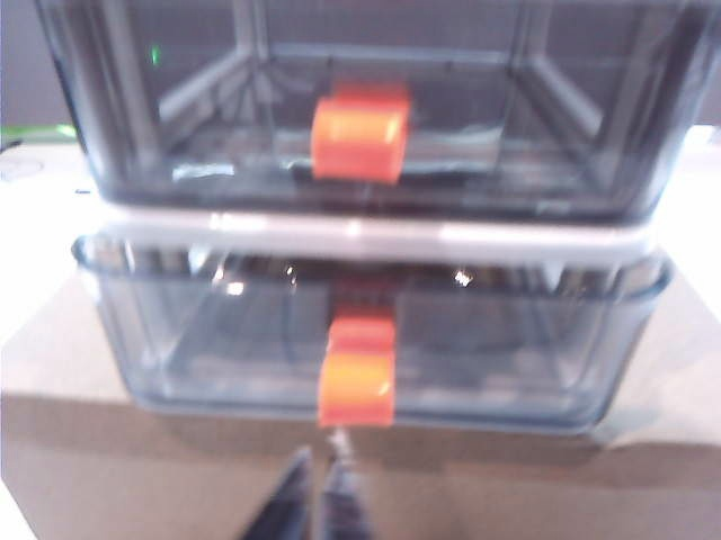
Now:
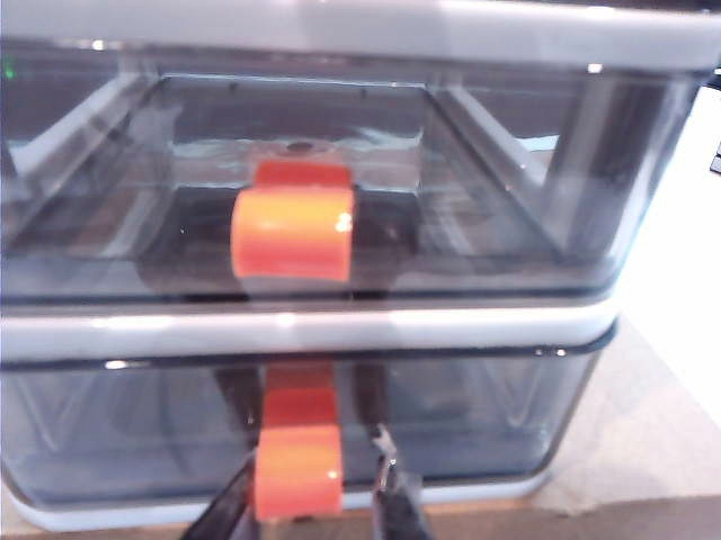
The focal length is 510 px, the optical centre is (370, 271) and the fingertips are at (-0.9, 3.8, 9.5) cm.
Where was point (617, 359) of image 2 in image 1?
[675, 322]
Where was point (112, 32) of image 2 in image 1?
out of view
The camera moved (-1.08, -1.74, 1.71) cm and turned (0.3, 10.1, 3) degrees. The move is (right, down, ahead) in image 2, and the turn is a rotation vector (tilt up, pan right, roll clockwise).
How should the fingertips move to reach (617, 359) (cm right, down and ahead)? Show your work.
Match in image 1: (675, 322)
Lens distortion: small
Corrected for the turn = (675, 322) rotated by (-0.3, -10.1, -3) degrees = (566, 308)
Parallax in x = 566 − 617 = -51 px
Pixels from centre = 566 − 370 = 196 px
Depth = (focal length × move right − pixels from centre × move ahead) / parallax = (510 × (-1.08) − 196 × 1.71) / (-51) = (-550.8 − 335.16) / (-51) = -885.96 / (-51) = 17.4 cm
Right of the camera = (x − centre x) × depth / focal length = (617 − 370) × 17.4 / 510 = 8.4 cm
Down from the camera = (y − centre y) × depth / focal length = (359 − 271) × 17.4 / 510 = 3.0 cm
Offset = (right, down, depth) − fingertips = (8.4, 3.0, 17.4) − (-0.9, 3.8, 9.5) = (9.3, -0.8, 7.9) cm
Between the fingers? no
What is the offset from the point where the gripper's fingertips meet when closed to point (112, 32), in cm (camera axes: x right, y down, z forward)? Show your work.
Match in image 1: out of view, so can't triangulate
Estimated depth ≈ 7.8 cm
Right of the camera = (x − centre x) × depth / focal length = (112 − 370) × 7.8 / 510 = -3.9 cm
Down from the camera = (y − centre y) × depth / focal length = (32 − 271) × 7.8 / 510 = -3.7 cm
Offset = (right, down, depth) − fingertips = (-3.9, -3.7, 7.8) − (-0.9, 3.8, 9.5) = (-3.0, -7.5, -1.7) cm
Between the fingers? no
